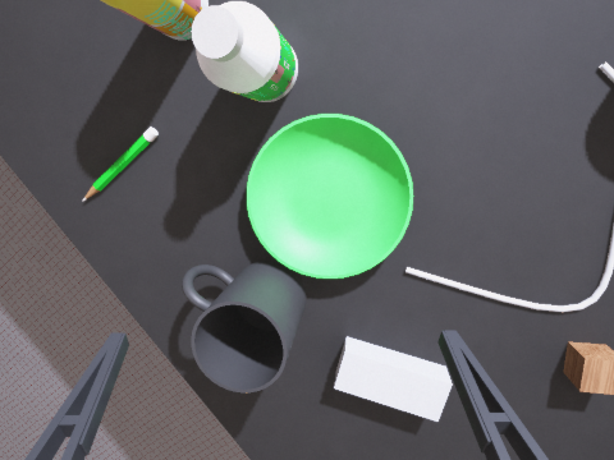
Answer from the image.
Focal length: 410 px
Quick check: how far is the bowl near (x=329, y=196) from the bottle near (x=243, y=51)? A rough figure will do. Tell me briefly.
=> roughly 17 cm
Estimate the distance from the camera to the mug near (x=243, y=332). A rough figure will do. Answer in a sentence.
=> I'd estimate 42 cm.
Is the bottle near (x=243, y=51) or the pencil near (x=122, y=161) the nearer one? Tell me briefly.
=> Closer: the bottle
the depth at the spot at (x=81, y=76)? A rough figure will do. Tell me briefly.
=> Roughly 41 cm from the viewpoint.
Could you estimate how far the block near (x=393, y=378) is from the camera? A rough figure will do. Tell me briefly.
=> Depth: 40 cm.
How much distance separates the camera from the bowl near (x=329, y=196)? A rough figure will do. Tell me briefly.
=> 40 cm.
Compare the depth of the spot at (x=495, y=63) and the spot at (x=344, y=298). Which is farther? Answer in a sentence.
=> My answer is the spot at (x=344, y=298).
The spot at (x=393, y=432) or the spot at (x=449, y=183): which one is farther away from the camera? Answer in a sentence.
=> I think the spot at (x=393, y=432).
